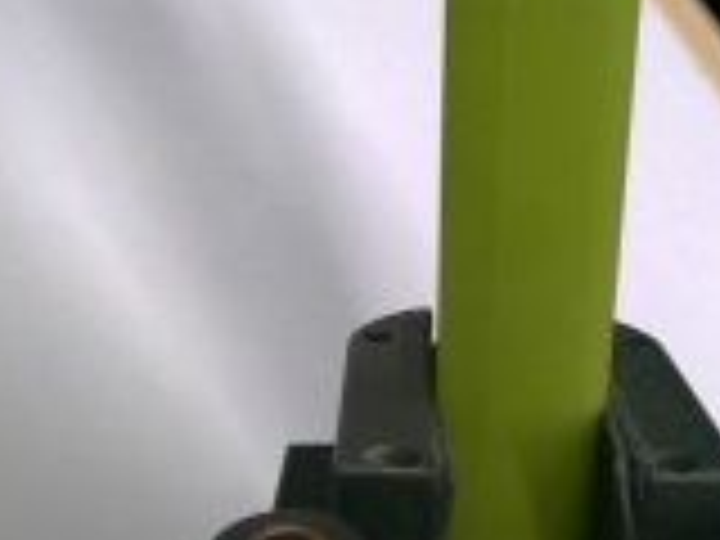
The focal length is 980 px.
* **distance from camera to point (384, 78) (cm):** 26.8
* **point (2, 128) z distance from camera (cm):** 19.1
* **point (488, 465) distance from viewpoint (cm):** 8.3
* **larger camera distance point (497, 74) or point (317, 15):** point (317, 15)
